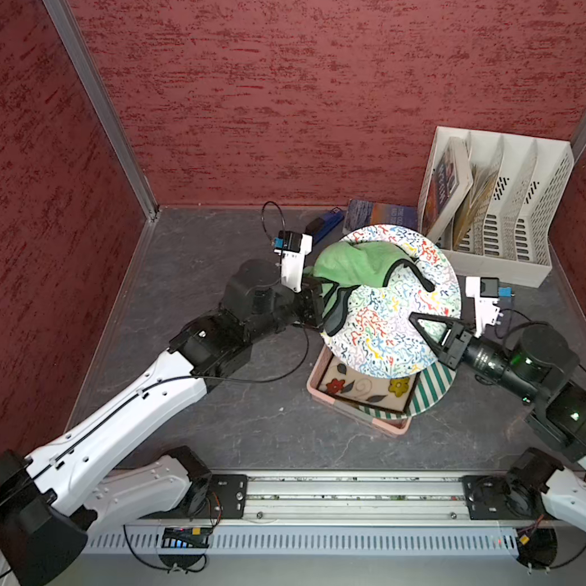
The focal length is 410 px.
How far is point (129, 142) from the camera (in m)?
1.079
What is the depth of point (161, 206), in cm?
126.1
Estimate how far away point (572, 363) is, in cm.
49.8
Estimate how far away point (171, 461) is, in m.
0.645
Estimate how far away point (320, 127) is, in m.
1.049
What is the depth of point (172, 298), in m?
1.035
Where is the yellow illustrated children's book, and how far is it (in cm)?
(481, 190), 95.9 cm
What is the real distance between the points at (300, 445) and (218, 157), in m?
0.762
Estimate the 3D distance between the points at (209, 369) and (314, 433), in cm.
42.9
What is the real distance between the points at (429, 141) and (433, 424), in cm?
68.9
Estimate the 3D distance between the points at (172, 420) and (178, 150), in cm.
80.6
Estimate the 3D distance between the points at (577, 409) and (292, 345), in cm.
60.6
